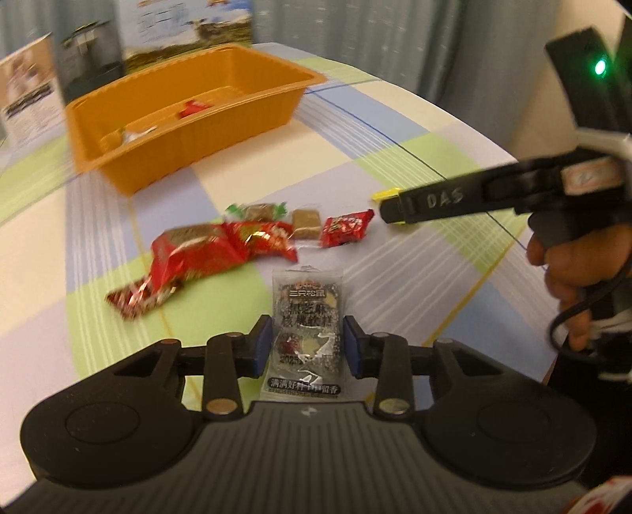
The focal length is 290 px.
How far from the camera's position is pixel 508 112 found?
0.982 metres

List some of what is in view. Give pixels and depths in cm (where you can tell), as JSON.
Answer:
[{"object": "clear sesame-walnut packet", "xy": [306, 316]}, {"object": "orange tray", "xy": [189, 118], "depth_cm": 21.4}]

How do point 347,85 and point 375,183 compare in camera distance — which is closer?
point 375,183

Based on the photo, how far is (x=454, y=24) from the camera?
0.906 metres

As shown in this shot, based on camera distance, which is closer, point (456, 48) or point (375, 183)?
point (375, 183)

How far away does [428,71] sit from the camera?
1122mm

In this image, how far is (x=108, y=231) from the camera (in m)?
0.214

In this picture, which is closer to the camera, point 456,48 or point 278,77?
point 278,77

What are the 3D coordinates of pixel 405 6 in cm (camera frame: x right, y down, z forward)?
(37.2, -93.7, 79.9)

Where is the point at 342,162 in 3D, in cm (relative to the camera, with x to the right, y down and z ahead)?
(3.4, -8.9, 28.6)

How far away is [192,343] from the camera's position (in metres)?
0.163

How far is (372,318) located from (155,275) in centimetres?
14.1

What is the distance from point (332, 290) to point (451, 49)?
1.439 m

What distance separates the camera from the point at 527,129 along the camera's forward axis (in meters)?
1.043

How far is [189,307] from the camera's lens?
0.585 feet

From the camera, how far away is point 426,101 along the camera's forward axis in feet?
1.375

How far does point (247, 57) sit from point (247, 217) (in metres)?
0.288

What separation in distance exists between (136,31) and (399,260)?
0.574 metres
